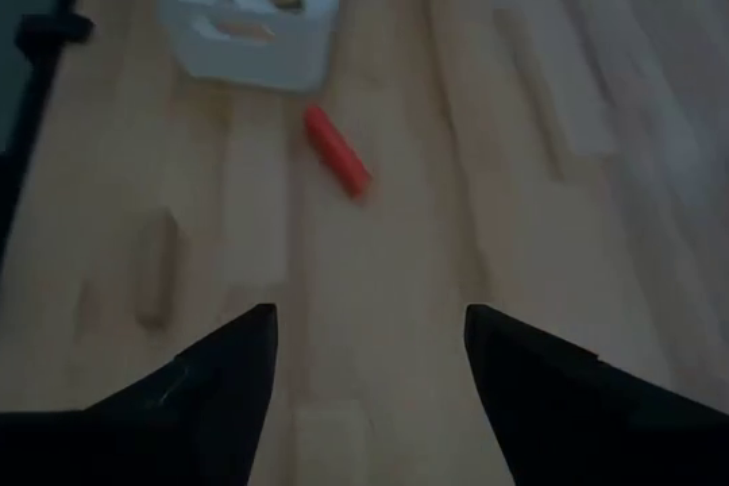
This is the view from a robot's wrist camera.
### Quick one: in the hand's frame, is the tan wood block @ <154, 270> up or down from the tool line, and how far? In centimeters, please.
Go 6.3 centimeters down.

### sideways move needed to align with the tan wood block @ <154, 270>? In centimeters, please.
Close to 13.1 centimeters to the left.

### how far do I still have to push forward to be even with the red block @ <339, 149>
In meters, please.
I'd say 0.234 meters.

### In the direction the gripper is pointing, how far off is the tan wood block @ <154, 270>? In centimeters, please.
About 17.2 centimeters.

